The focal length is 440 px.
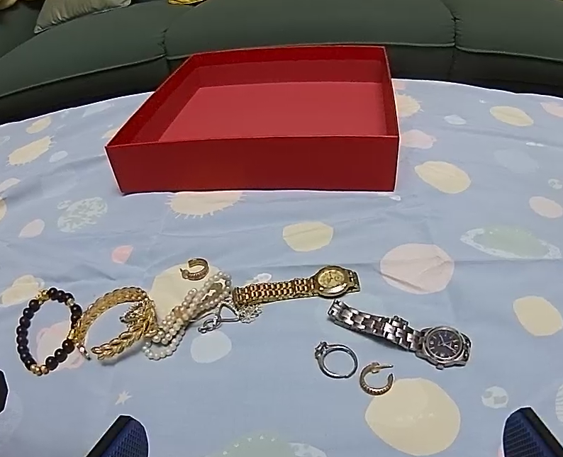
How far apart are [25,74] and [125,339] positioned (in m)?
1.207

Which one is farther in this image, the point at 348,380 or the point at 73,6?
the point at 73,6

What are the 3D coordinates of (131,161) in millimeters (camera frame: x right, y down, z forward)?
(-127, -59, 353)

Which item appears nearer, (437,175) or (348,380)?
(348,380)

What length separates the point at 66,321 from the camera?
26.9cm

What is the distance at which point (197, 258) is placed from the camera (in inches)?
11.70

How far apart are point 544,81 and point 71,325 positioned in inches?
43.23

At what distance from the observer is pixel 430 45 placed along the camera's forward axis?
3.023ft

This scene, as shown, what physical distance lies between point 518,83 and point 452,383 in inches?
38.76

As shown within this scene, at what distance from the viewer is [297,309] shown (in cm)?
25.8

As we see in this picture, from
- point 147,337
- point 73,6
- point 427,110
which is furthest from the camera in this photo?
point 73,6

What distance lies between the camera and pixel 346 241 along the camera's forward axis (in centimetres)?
29.7

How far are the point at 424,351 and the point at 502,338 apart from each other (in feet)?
0.164

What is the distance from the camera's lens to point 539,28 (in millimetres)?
861

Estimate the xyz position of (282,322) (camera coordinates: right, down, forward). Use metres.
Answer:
(0.000, 0.055, 0.251)

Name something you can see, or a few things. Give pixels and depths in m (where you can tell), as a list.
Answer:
- red box (265,128)
- silver watch (403,332): 0.227 m

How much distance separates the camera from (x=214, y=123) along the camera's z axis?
0.461 meters

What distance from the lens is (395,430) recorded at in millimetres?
190
